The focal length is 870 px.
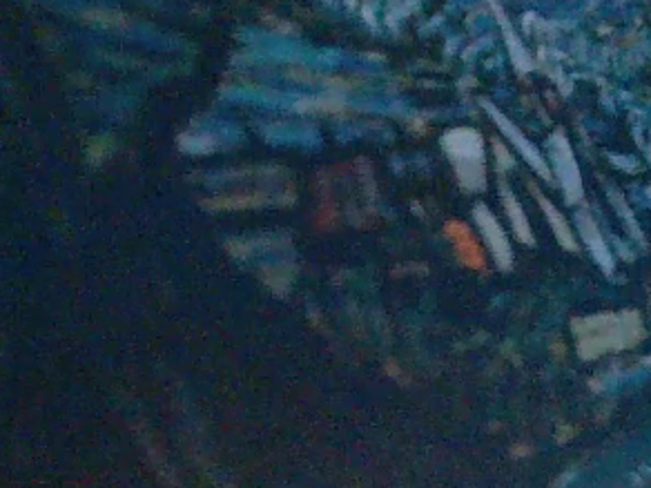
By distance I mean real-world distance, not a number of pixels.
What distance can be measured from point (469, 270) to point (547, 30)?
0.027m

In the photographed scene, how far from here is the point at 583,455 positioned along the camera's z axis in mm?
61

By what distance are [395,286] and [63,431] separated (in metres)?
0.024

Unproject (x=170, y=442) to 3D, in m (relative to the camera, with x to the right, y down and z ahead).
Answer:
(-0.009, 0.011, 0.047)

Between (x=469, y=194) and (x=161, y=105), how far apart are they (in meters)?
0.023

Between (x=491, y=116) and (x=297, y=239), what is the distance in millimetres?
22

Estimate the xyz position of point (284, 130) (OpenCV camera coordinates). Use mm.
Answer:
(-3, -7, 58)

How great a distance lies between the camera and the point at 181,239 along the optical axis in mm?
51

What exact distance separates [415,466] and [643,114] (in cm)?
4.3

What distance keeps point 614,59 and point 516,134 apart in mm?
18

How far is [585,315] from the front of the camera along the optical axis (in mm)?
66

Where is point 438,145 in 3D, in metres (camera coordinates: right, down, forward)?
(0.008, -0.007, 0.065)

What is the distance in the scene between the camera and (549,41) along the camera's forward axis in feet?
0.251

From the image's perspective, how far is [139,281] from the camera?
49mm

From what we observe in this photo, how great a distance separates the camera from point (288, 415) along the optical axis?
0.166 feet

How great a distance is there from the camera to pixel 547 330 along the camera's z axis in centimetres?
6.3

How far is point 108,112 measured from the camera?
0.169ft

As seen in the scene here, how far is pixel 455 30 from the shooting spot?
0.070 m
